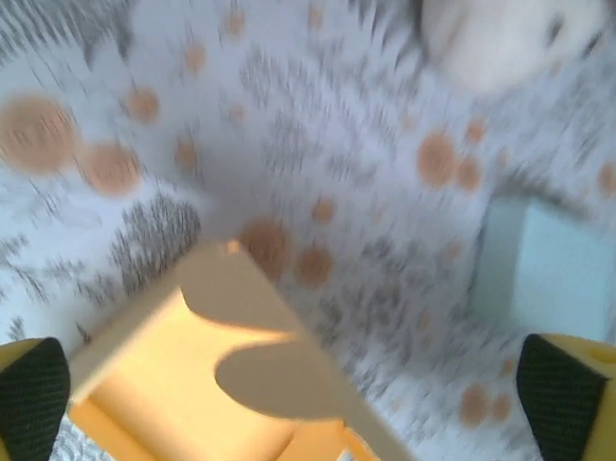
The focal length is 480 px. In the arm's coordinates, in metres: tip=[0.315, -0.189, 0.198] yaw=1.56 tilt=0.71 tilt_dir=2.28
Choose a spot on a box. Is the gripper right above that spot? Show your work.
Box: at (194, 360)
Spot straight below the gripper: (98, 249)
Error right in the picture ~ 0.051 m
Error up in the picture ~ -0.066 m
Picture right, in the arm's axes = (cos(yaw), sin(yaw)) = (cos(1.56), sin(1.56)) = (0.011, 1.000)
Picture up, in the arm's axes = (-sin(yaw), cos(yaw)) = (-1.000, 0.011)
Move = error right * picture right + error up * picture up = 0.051 * (0.011, 1.000) + (-0.066) * (-1.000, 0.011) = (0.067, 0.050) m
Goal = tip + move = (0.315, -0.189) + (0.067, 0.050) = (0.382, -0.139) m
Length of the move = sqrt(0.067**2 + 0.050**2) = 0.084 m
Lined up (within 0.02 m)? 0.084 >= 0.02, so no
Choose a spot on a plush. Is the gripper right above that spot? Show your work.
Plush: at (510, 1)
Spot straight below the gripper: (98, 249)
Error right in the picture ~ 0.232 m
Error up in the picture ~ 0.148 m
Picture right, in the arm's axes = (cos(yaw), sin(yaw)) = (cos(1.56), sin(1.56)) = (0.011, 1.000)
Picture up, in the arm's axes = (-sin(yaw), cos(yaw)) = (-1.000, 0.011)
Move = error right * picture right + error up * picture up = 0.232 * (0.011, 1.000) + 0.148 * (-1.000, 0.011) = (-0.145, 0.234) m
Goal = tip + move = (0.315, -0.189) + (-0.145, 0.234) = (0.170, 0.045) m
Length of the move = sqrt((-0.145)**2 + 0.234**2) = 0.275 m
Lined up (within 0.02 m)? 0.275 >= 0.02, so no
